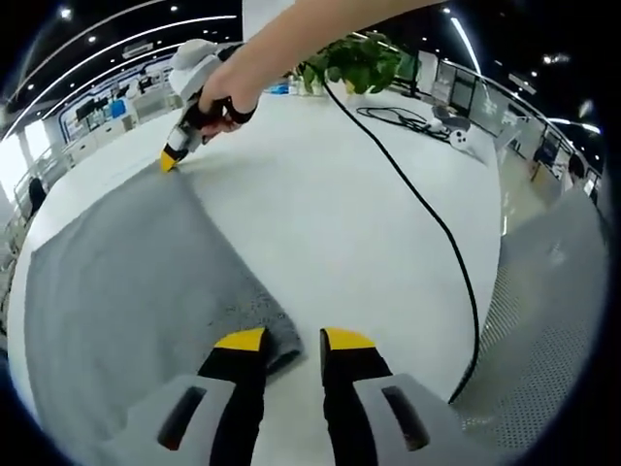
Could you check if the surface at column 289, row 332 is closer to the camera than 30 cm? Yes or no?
Yes
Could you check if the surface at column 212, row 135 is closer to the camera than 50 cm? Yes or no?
Yes
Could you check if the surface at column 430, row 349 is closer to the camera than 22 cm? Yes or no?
Yes
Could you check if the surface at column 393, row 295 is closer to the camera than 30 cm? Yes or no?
Yes
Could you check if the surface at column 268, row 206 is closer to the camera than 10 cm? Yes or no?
No
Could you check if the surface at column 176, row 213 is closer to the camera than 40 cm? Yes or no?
Yes
